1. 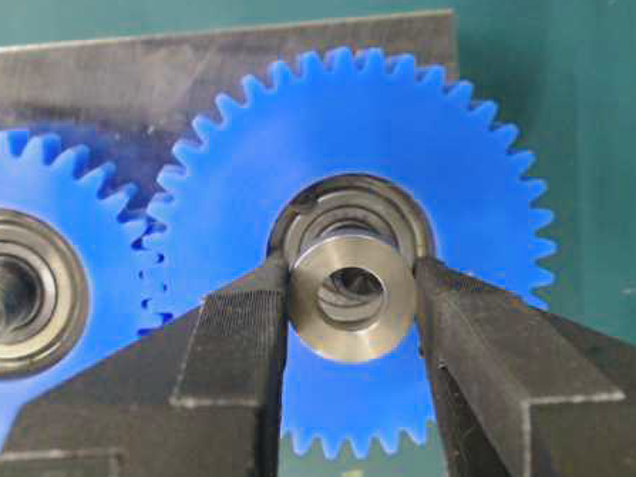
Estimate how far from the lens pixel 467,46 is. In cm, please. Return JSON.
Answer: {"value_cm": 24.3}
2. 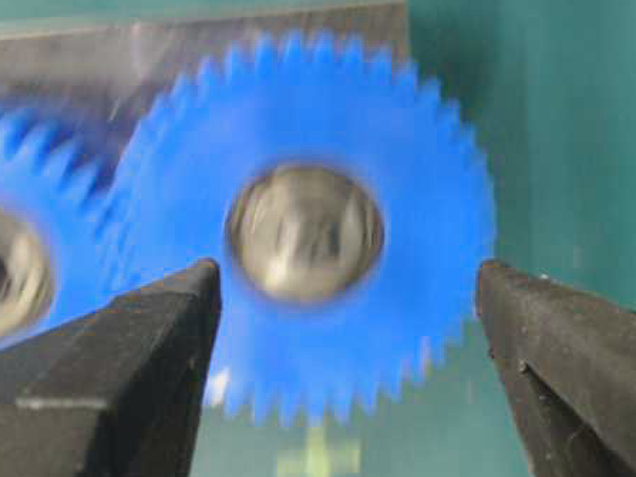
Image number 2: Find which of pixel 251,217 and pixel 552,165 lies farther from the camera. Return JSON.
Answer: {"value": "pixel 552,165"}
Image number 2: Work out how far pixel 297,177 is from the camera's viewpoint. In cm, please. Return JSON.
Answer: {"value_cm": 18.7}
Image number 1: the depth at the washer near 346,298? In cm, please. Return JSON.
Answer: {"value_cm": 17.0}
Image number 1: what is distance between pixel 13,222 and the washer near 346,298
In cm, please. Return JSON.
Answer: {"value_cm": 6.4}
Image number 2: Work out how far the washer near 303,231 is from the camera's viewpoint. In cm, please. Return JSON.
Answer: {"value_cm": 18.4}
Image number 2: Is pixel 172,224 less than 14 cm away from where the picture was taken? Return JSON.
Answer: {"value": false}
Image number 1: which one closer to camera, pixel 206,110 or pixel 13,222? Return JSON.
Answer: {"value": "pixel 13,222"}
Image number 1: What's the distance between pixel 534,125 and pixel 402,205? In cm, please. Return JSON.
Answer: {"value_cm": 8.5}
